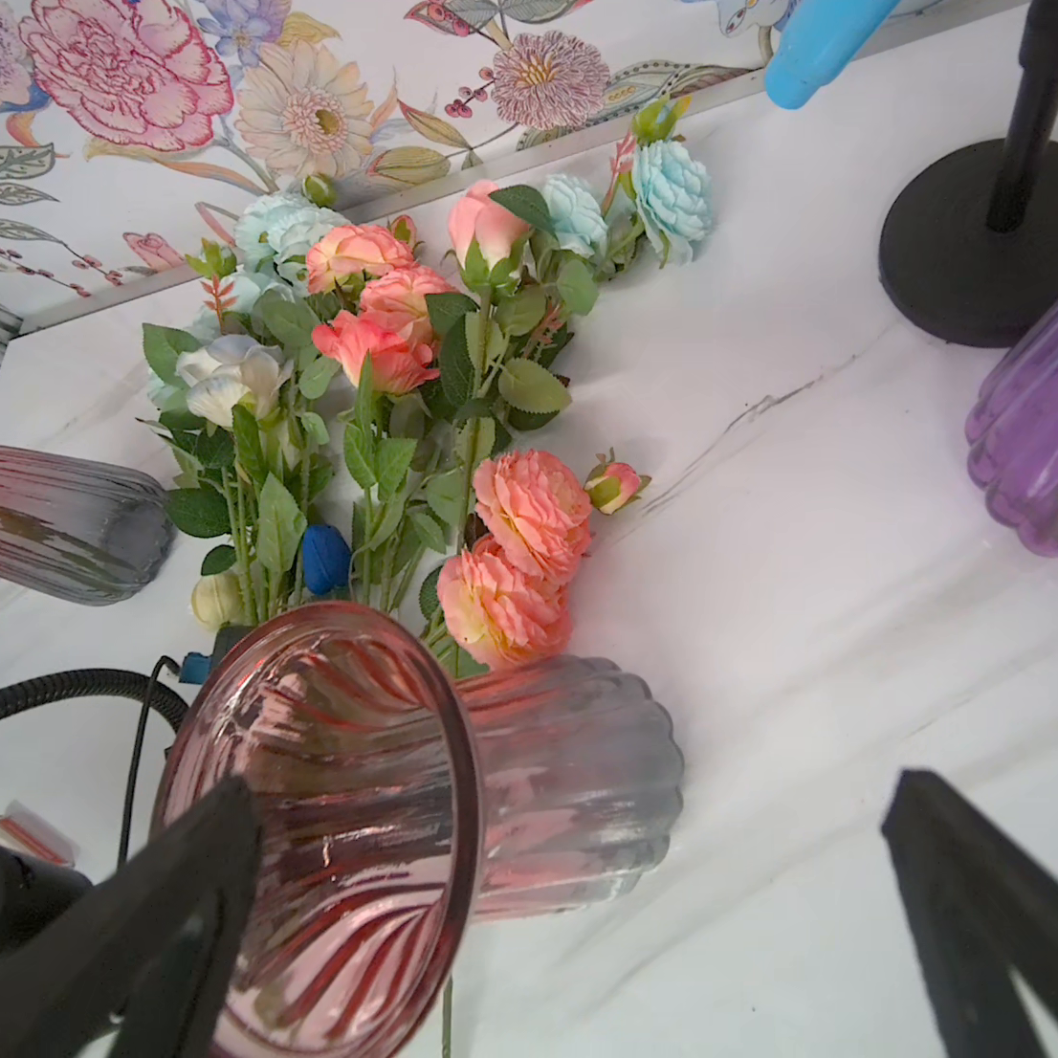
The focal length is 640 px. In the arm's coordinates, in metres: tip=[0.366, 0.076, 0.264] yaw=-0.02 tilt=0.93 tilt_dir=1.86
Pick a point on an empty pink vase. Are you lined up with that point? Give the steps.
Empty pink vase: at (347, 805)
Spot straight below the gripper: (766, 779)
Error right in the image ≈ -0.098 m
Error up in the image ≈ -0.005 m
Image right, in the arm's axes = (cos(yaw), sin(yaw)) = (cos(-0.02), sin(-0.02)) = (1.000, -0.020)
Image up, in the arm's axes = (-sin(yaw), cos(yaw)) = (0.020, 1.000)
Move = error right × image right + error up × image up = -0.098 × (1.000, -0.020) + (-0.005) × (0.020, 1.000) = (-0.098, -0.003) m
Target = tip + move = (0.366, 0.076) + (-0.098, -0.003) = (0.268, 0.073) m
Length of the move = √((-0.098)² + (-0.003)²) = 0.098 m
Lined up (within 0.02 m)? 0.098 ≥ 0.02, so no
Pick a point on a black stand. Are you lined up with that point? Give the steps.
Black stand: at (1004, 248)
Spot straight below the gripper: (766, 779)
Error right in the image ≈ 0.145 m
Error up in the image ≈ 0.233 m
Image right, in the arm's axes = (cos(yaw), sin(yaw)) = (cos(-0.02), sin(-0.02)) = (1.000, -0.020)
Image up, in the arm's axes = (-sin(yaw), cos(yaw)) = (0.020, 1.000)
Move = error right × image right + error up × image up = 0.145 × (1.000, -0.020) + 0.233 × (0.020, 1.000) = (0.150, 0.230) m
Target = tip + move = (0.366, 0.076) + (0.150, 0.230) = (0.516, 0.306) m
Length of the move = √(0.150² + 0.230²) = 0.275 m
Lined up (within 0.02 m)? 0.275 ≥ 0.02, so no
